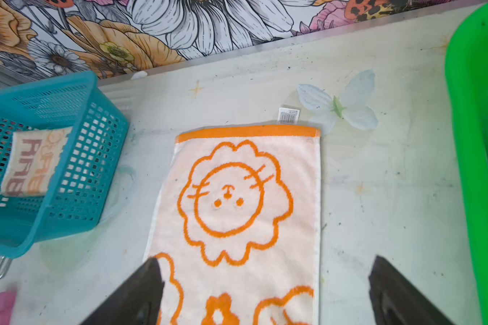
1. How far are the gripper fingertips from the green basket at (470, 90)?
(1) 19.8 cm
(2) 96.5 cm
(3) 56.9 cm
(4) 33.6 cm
1
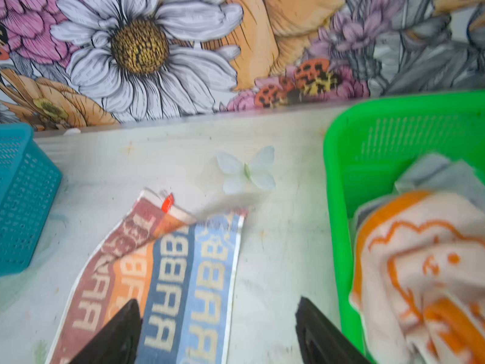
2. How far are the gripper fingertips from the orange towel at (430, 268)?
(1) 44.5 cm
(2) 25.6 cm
2
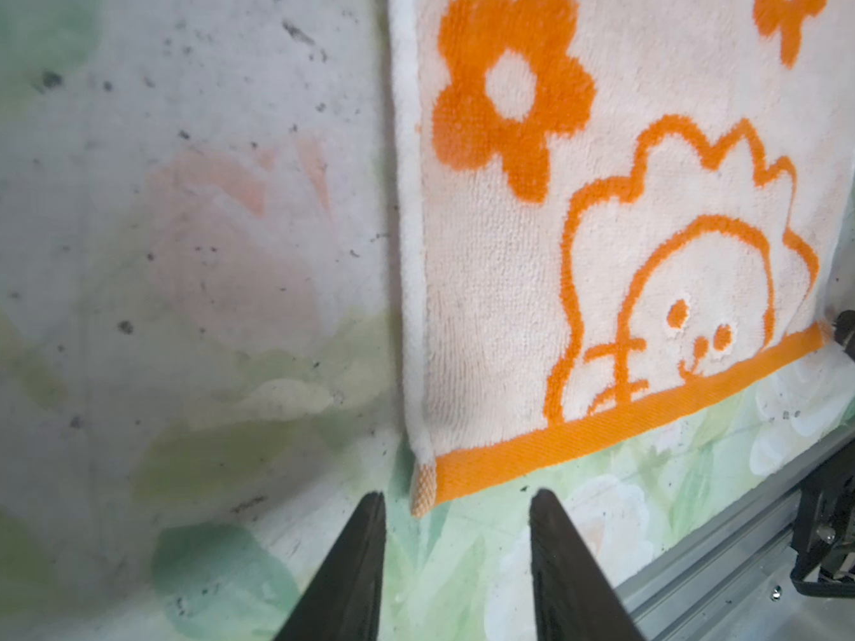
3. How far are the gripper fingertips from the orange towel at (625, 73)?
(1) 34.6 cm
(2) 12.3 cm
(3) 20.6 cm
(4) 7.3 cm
2
